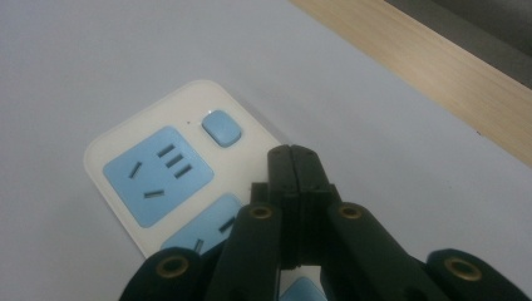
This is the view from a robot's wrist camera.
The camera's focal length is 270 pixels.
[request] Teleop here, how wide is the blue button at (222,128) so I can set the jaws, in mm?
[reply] The estimated width of the blue button at (222,128) is 12mm.
